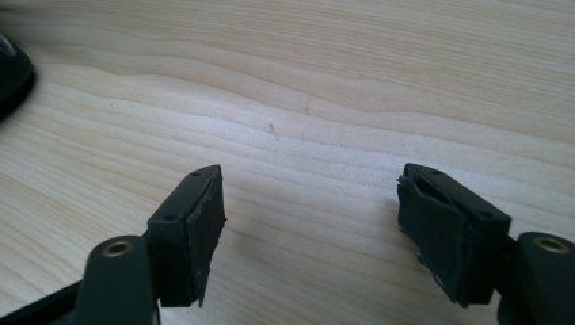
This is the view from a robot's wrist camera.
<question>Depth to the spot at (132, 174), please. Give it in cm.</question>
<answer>~13.0 centimeters</answer>
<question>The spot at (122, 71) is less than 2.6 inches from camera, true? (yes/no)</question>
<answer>no</answer>
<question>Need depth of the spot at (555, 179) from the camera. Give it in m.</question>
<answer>~0.106 meters</answer>
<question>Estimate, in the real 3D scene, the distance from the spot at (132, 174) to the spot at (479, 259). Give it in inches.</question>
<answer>~5.1 inches</answer>
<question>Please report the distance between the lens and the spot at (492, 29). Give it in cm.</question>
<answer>~14.1 centimeters</answer>
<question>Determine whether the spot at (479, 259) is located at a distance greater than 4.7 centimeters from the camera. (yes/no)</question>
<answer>yes</answer>
